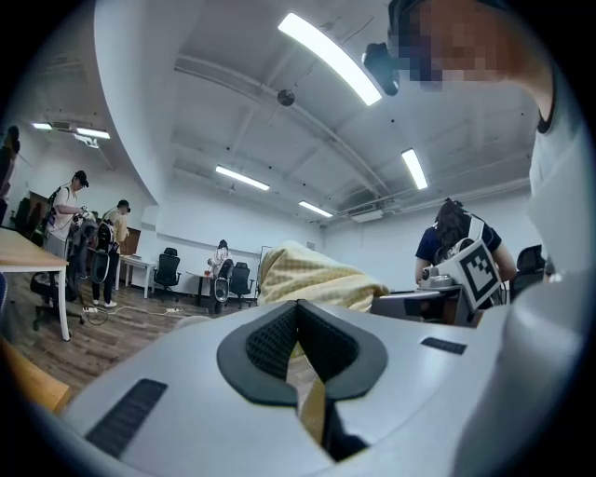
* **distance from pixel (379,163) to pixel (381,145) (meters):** 0.50
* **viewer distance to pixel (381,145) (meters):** 2.16
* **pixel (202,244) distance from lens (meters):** 3.20
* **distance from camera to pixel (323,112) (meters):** 1.77
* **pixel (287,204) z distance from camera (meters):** 4.39
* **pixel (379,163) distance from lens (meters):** 2.59
